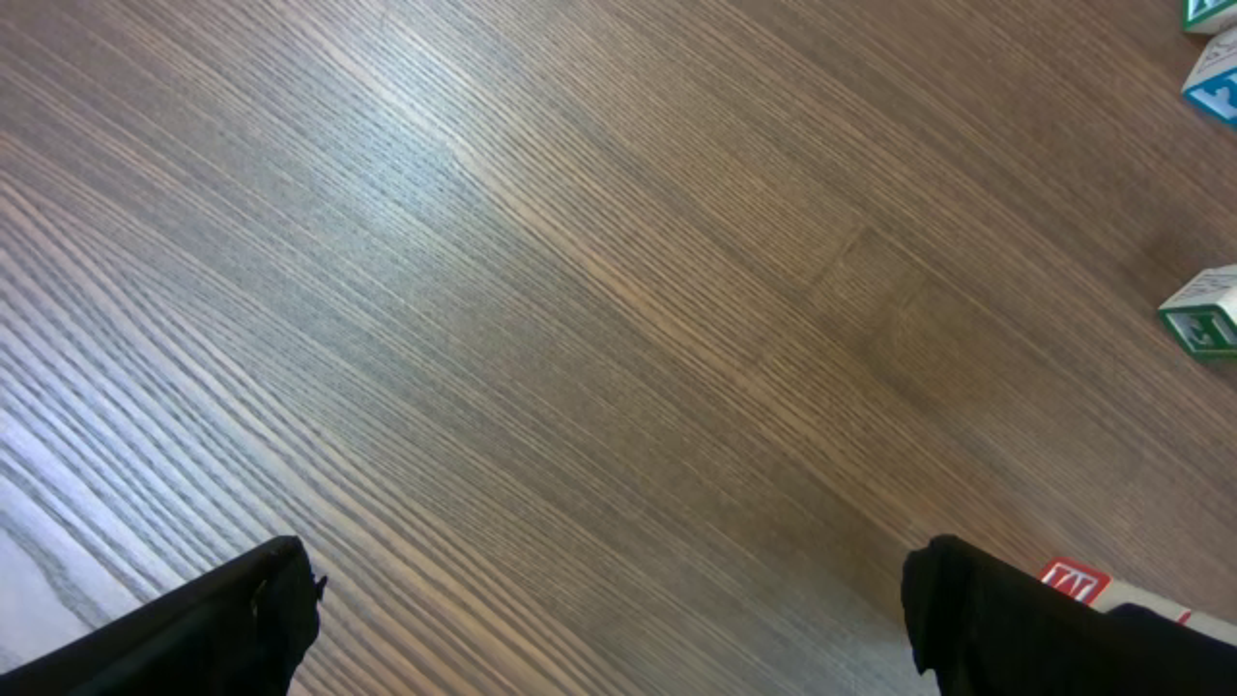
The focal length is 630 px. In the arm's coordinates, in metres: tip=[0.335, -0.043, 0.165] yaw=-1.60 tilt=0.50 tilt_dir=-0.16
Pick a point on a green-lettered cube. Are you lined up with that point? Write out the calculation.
Green-lettered cube: at (1201, 310)
Going straight down, the gripper lands at: (590, 442)
Offset right in the picture ~ 0.265 m
Offset up in the picture ~ 0.060 m
Picture right, in the arm's axes = (cos(yaw), sin(yaw)) = (cos(-1.60), sin(-1.60)) = (-0.029, -1.000)
Picture up, in the arm's axes = (-sin(yaw), cos(yaw)) = (1.000, -0.029)
Move = offset right * picture right + offset up * picture up = 0.265 * (-0.029, -1.000) + 0.060 * (1.000, -0.029) = (0.052, -0.267) m
New position = tip + move = (0.335, -0.043) + (0.052, -0.267) = (0.387, -0.310) m
Distance to move = sqrt(0.052**2 + (-0.267)**2) = 0.272 m
Lined up (within 0.02 m)? 0.272 >= 0.02, so no
